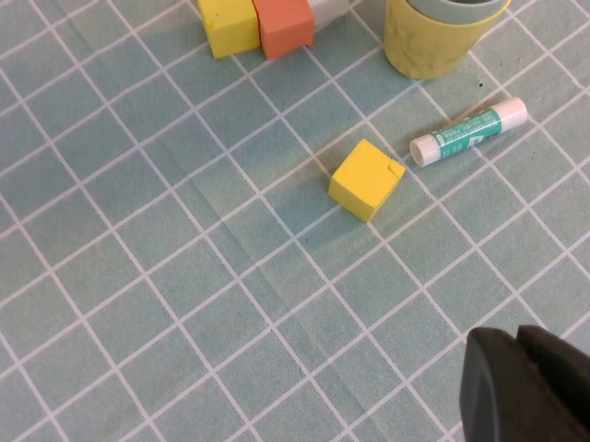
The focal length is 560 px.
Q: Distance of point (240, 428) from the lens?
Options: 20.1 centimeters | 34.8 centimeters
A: 34.8 centimeters
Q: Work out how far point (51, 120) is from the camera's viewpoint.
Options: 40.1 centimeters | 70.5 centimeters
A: 40.1 centimeters
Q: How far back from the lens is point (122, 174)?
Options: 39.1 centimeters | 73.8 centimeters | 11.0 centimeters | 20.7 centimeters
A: 39.1 centimeters
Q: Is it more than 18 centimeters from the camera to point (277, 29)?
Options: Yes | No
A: Yes
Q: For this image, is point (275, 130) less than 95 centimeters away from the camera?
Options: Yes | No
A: Yes
